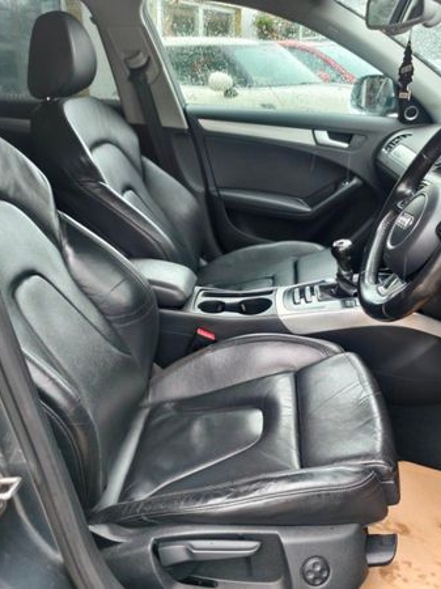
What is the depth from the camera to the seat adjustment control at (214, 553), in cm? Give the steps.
Opposite edges: (156, 556), (260, 543)
Physical span across the line of sight ≈ 16.2 cm
Span in pixels = √((260 − 156)² + (556 − 543)²) = 105 px
Focal length ≈ 520 px
Distance = focal length × physical span / span in pixels = 520 × 16.2 / 105 = 80.2 cm
